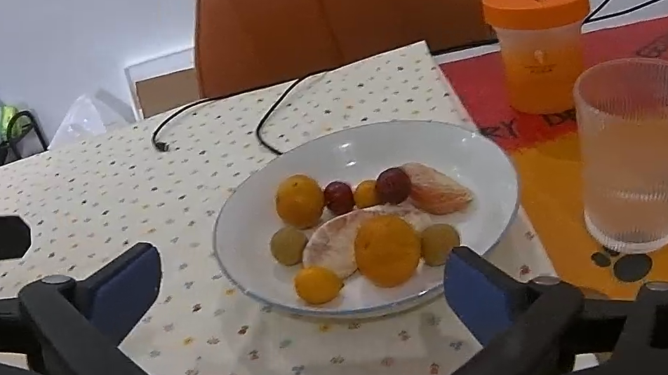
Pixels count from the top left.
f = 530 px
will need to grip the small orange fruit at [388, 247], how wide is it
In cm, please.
3.8 centimeters.

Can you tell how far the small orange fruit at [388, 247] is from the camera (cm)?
28.7 centimeters.

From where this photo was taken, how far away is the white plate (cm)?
41.3 centimeters.

